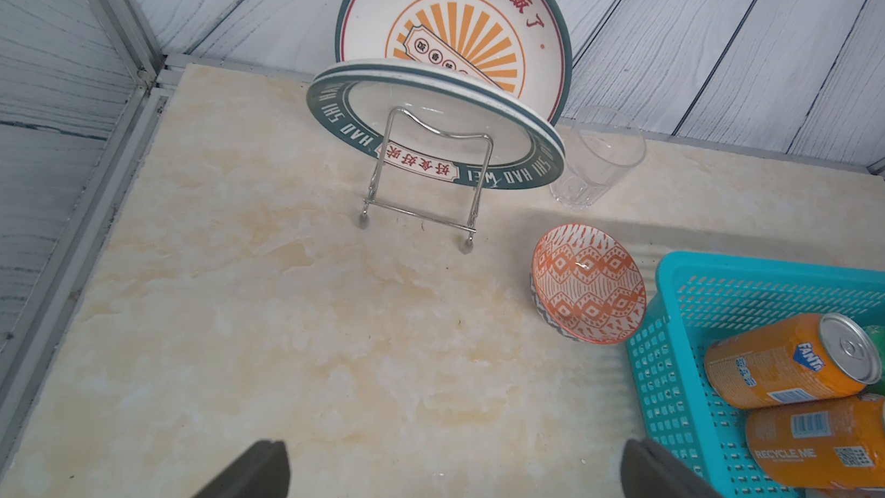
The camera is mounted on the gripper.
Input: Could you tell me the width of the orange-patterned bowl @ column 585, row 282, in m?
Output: 0.107
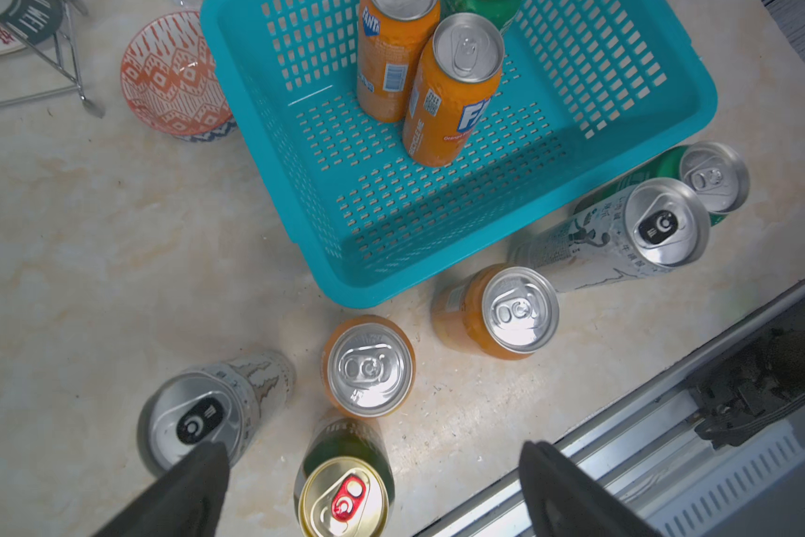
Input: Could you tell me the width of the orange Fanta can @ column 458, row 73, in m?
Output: 0.060
